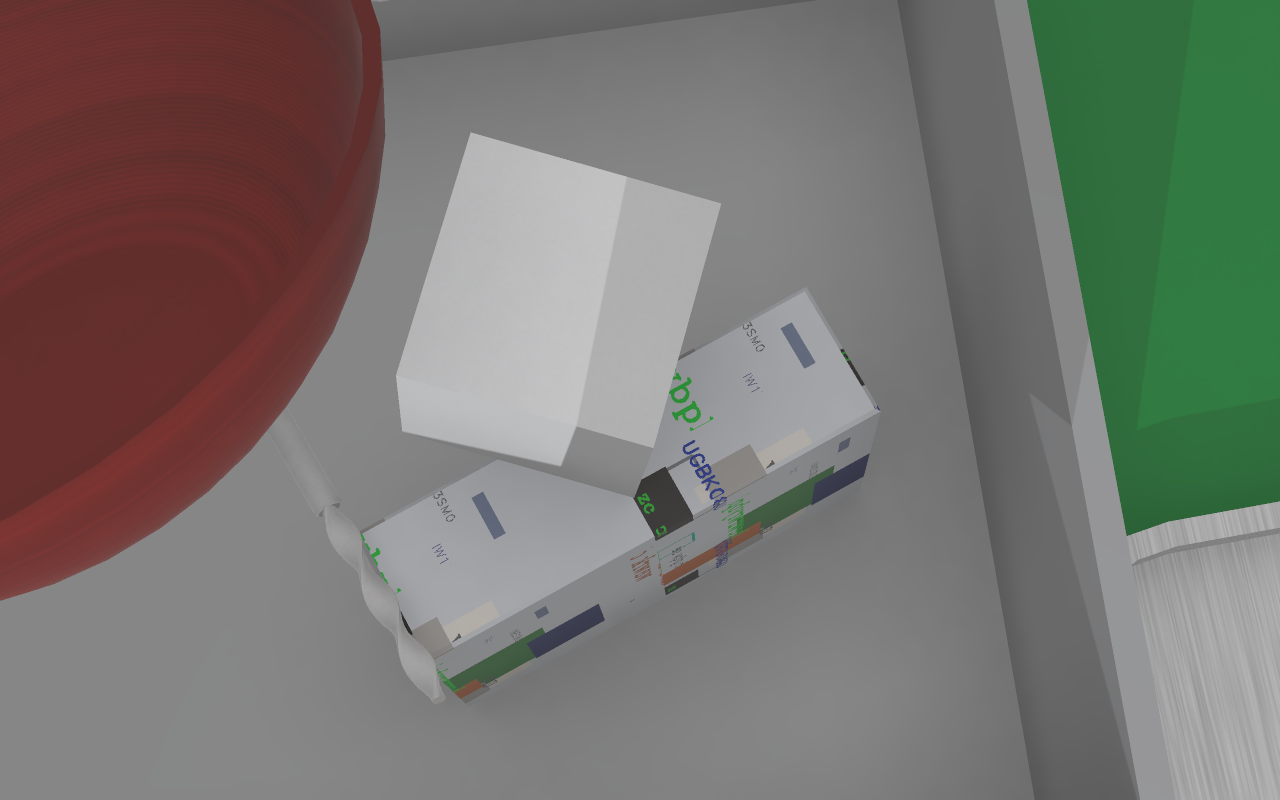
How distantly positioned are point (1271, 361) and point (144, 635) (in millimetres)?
241

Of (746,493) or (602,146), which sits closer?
(746,493)

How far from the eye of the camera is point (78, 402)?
387mm

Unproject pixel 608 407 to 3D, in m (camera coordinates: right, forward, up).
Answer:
(-0.005, 0.372, -0.001)

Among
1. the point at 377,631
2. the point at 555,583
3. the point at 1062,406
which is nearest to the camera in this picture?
the point at 1062,406

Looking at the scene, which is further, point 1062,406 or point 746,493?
point 746,493

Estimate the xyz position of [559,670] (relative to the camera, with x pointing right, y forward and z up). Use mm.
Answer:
(-16, 477, -55)

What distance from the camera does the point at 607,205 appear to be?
1.245 ft

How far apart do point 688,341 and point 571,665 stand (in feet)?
0.238

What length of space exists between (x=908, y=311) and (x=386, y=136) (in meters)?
0.119

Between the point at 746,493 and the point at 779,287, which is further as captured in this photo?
the point at 779,287

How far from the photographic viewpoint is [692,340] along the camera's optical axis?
1.616ft

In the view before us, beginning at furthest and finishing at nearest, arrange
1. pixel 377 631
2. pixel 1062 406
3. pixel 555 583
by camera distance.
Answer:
pixel 377 631 → pixel 555 583 → pixel 1062 406

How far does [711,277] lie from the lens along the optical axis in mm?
496

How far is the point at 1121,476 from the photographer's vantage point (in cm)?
48.5

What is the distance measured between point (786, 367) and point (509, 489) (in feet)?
0.177

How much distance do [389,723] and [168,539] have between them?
0.200 ft

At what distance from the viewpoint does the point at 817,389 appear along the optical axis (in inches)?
16.35

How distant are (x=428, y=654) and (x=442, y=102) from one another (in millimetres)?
150

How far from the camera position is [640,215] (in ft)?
1.245

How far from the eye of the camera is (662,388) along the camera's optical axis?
373 mm

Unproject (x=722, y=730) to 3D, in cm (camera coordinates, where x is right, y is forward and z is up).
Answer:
(1.7, 47.3, -6.7)

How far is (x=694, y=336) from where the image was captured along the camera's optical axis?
493mm
